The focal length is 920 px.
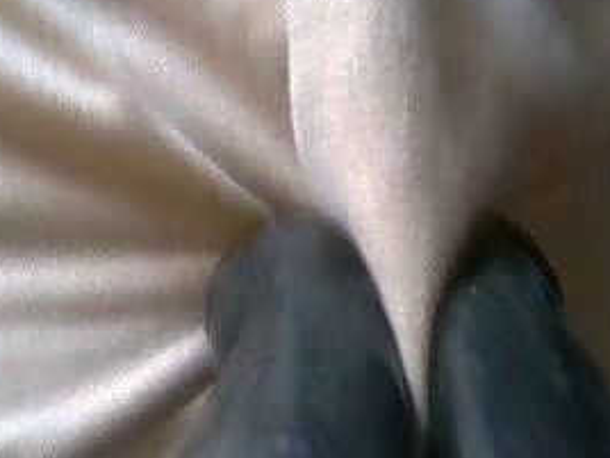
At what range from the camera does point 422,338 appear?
67 mm

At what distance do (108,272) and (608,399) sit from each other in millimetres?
56

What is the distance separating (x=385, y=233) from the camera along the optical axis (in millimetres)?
70

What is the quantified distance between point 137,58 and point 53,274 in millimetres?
24

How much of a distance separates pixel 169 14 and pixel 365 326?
0.134 feet

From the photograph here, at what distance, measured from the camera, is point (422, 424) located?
0.063 metres

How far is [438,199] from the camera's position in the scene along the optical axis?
0.070 m

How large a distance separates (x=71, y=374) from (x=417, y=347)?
0.043m

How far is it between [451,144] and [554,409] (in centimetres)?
2.3

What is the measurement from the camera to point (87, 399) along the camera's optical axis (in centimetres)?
9.4

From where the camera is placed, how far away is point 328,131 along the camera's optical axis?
2.96 inches

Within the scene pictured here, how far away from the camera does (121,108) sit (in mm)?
93

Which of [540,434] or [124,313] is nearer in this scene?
[540,434]

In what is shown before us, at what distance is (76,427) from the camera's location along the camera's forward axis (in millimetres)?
93

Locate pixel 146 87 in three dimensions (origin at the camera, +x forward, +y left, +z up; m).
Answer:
(0.092, 0.015, 0.014)

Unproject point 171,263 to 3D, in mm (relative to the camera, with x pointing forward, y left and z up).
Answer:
(97, 14, -4)

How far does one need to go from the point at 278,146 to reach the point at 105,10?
0.073 feet

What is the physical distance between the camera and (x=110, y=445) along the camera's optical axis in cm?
9.3

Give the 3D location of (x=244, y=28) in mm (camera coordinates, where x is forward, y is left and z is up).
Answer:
(87, 6, 19)

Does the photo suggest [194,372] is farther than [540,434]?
Yes
